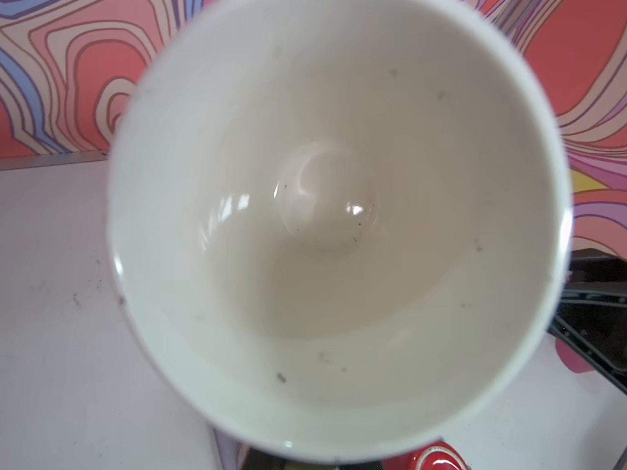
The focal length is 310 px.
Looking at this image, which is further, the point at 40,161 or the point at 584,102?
the point at 584,102

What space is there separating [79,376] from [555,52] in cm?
93.2

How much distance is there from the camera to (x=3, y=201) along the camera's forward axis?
391 millimetres

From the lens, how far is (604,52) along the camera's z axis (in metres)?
0.560

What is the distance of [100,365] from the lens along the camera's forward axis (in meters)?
0.339

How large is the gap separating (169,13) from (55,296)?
0.363 meters

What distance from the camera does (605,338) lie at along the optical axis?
199 millimetres

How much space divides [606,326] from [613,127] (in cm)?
57.9

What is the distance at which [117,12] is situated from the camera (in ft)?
1.214

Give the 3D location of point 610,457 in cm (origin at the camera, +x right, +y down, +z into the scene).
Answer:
(47.2, 33.0, 50.0)

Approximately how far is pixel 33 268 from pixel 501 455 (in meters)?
0.657

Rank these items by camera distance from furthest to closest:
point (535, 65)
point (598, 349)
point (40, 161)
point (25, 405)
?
point (535, 65) > point (40, 161) > point (25, 405) > point (598, 349)

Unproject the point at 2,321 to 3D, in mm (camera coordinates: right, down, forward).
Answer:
(-339, 88, 330)

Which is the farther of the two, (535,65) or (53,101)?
(535,65)

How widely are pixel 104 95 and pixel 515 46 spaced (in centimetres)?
80.9

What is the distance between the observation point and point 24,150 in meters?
0.440

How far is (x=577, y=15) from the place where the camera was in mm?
578

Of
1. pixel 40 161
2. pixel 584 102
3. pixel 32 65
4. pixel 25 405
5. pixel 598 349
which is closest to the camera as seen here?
pixel 598 349

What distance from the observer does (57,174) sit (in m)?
0.433

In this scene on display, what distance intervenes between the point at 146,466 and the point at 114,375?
0.307 feet

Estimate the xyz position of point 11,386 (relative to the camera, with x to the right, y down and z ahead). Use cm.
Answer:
(-30.4, 14.3, 30.7)

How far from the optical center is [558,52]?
2.009ft

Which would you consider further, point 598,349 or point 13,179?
point 13,179
